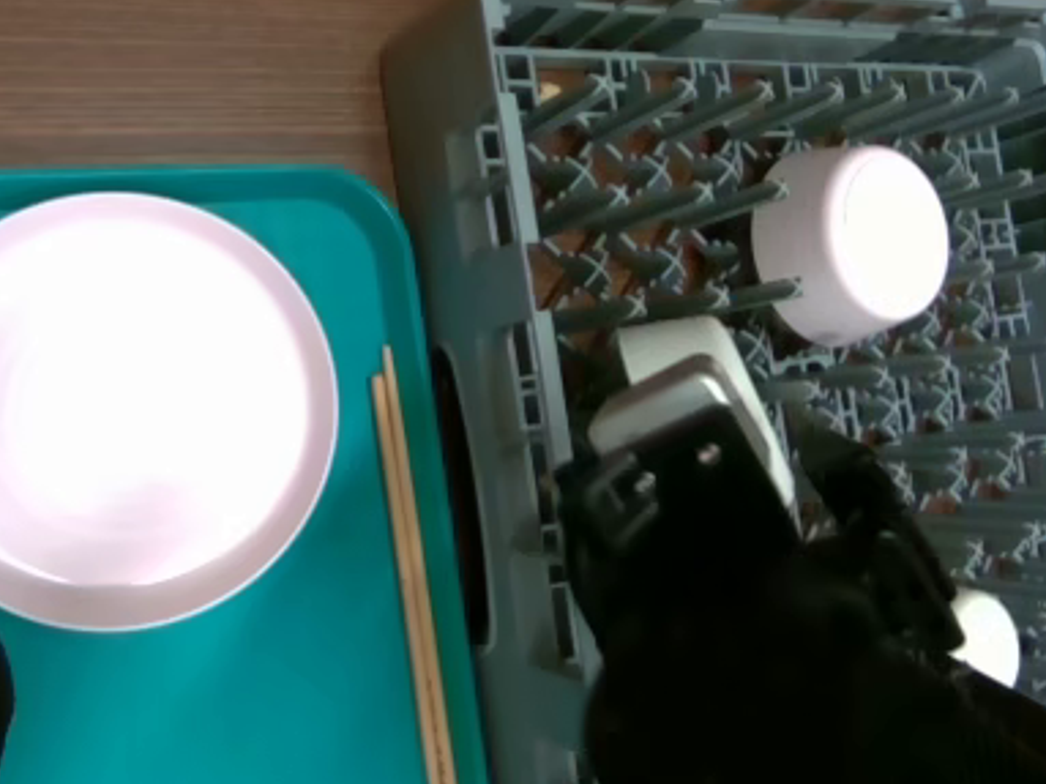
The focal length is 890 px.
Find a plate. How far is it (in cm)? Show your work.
Pixel: (107, 389)
Opposite edges: (109, 195), (109, 629)
Span in pixels = 629 - 195 = 434 px
Physical span ~ 18.5 cm
Distance from the camera = focal length * physical span / span in pixels = 890 * 18.5 / 434 = 37.9 cm
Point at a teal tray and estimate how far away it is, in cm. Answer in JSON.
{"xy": [222, 728], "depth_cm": 39.9}
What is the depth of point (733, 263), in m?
0.519
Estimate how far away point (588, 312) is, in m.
0.457
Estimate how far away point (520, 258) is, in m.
0.380
